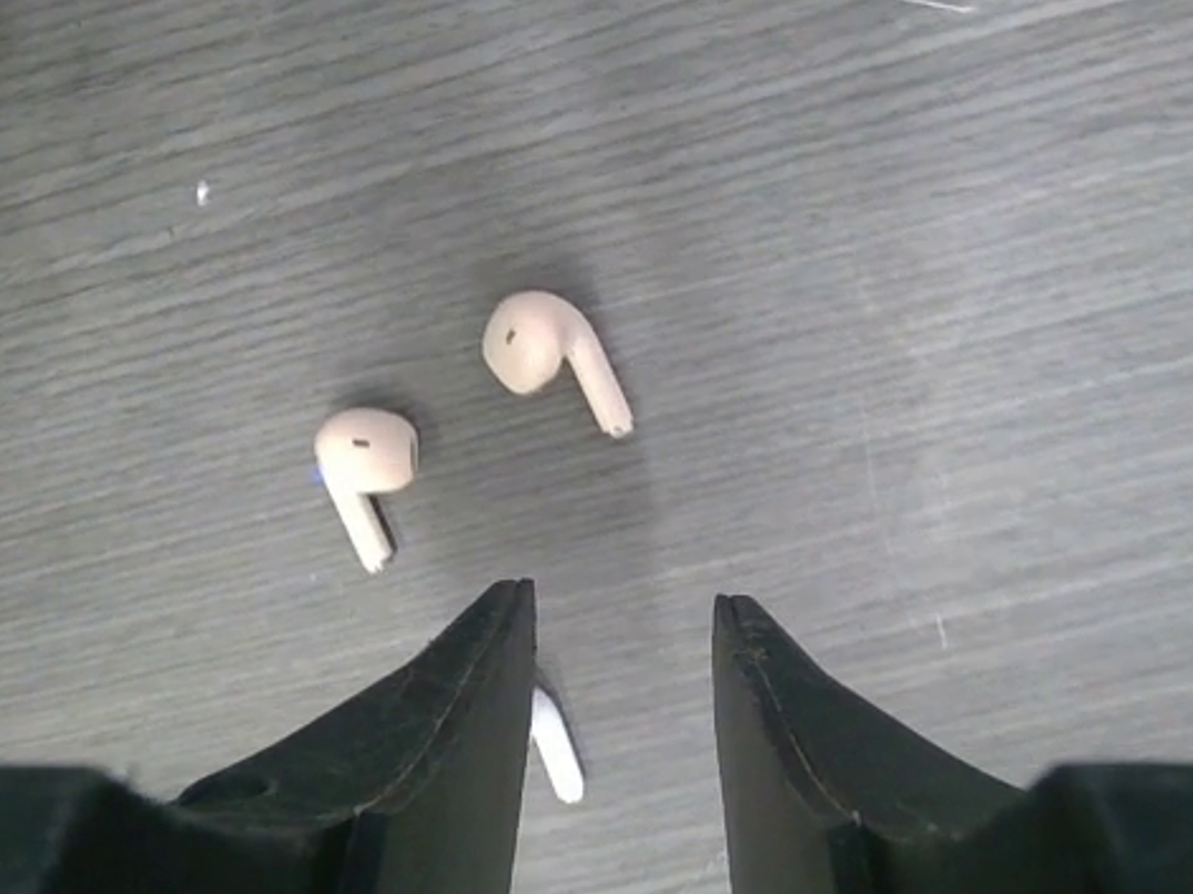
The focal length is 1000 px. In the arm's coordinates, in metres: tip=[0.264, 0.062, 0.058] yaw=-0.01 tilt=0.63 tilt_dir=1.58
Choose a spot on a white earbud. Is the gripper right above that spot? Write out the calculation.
White earbud: pixel (535, 327)
Going straight down, the gripper lands at: (626, 543)
Gap right in the picture: about -0.014 m
Gap up in the picture: about 0.042 m
Picture right, in the arm's axes = (cos(yaw), sin(yaw)) = (cos(-0.01), sin(-0.01)) = (1.000, -0.010)
Picture up, in the arm's axes = (-sin(yaw), cos(yaw)) = (0.010, 1.000)
Move = gap right * picture right + gap up * picture up = -0.014 * (1.000, -0.010) + 0.042 * (0.010, 1.000) = (-0.014, 0.042) m
Goal = tip + move = (0.264, 0.062) + (-0.014, 0.042) = (0.250, 0.104) m
Length of the move = sqrt((-0.014)^2 + 0.042^2) = 0.044 m
Lined up (within 0.02 m)? 0.044 >= 0.02, so no
